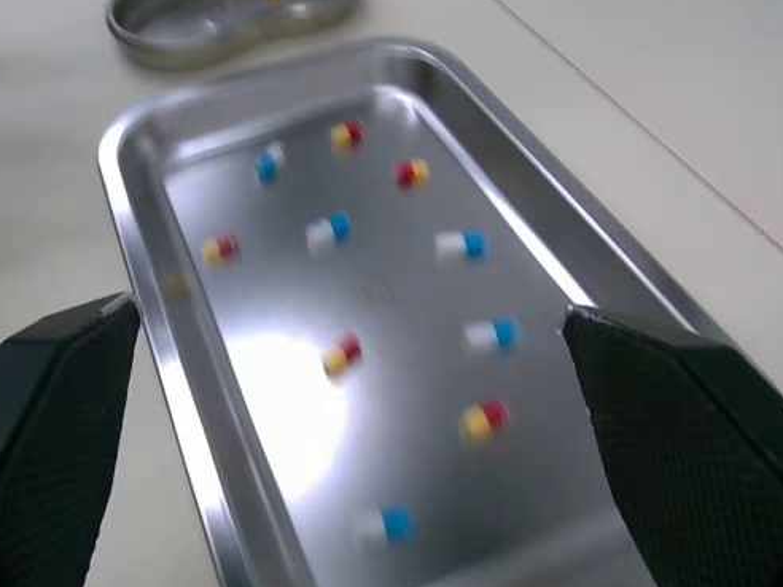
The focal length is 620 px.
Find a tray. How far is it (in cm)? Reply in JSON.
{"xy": [513, 551], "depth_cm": 21.8}
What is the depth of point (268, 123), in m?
0.360
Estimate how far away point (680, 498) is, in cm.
7.2
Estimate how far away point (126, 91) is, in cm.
38.4
